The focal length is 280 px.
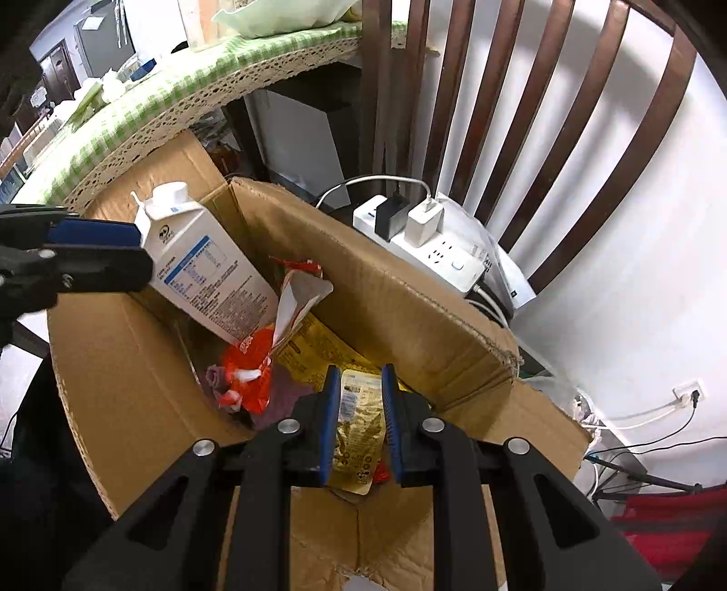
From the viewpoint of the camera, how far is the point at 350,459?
0.854 feet

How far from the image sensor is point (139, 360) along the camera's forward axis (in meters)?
0.146

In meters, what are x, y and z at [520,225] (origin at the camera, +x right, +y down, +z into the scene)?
(0.203, -0.097, 0.308)

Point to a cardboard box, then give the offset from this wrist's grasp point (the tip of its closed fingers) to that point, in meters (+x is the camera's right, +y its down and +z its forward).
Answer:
[386, 291], offset (0.017, -0.043, 0.071)

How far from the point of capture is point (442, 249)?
0.399 m

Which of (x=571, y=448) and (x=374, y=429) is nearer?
(x=571, y=448)

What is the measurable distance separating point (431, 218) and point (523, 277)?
145mm

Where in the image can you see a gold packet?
(359, 418)

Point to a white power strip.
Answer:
(436, 246)

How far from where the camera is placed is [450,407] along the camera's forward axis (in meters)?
0.251

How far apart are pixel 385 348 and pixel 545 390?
62.0 cm

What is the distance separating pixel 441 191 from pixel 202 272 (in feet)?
1.106

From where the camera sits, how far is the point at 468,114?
10.54 inches

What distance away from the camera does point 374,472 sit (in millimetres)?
259

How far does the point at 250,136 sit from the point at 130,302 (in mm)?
1001

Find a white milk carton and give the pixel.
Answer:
[205,268]

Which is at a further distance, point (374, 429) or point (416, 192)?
point (416, 192)

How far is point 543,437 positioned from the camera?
0.128 metres

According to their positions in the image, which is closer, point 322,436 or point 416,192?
point 322,436

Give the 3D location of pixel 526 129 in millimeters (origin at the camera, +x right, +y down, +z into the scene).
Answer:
(178, -185, 221)

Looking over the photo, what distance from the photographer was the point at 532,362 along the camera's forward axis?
663 millimetres
